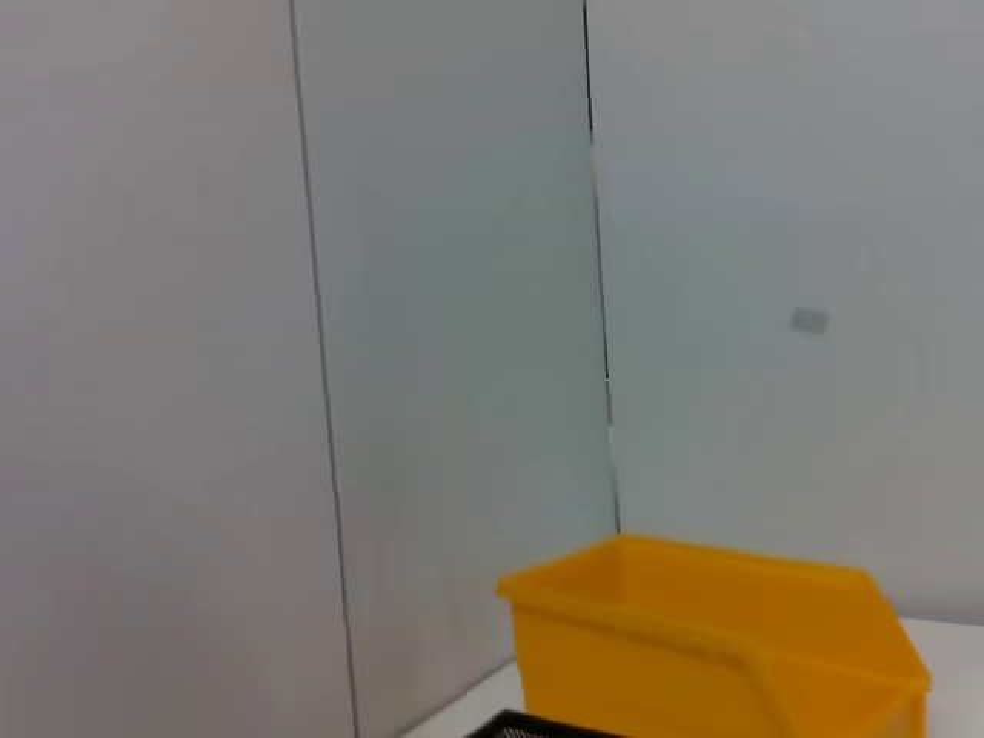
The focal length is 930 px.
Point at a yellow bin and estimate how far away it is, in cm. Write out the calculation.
Location: (651, 638)
Edges: (515, 636), (906, 636)
Apparent size = 906 − 515 = 391 px
Physical size ≈ 23.0 cm
Depth = focal length × physical size / apparent size = 930 × 23.0 / 391 = 54.7 cm
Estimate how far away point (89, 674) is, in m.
0.48
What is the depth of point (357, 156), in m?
0.64
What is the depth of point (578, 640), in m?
0.56
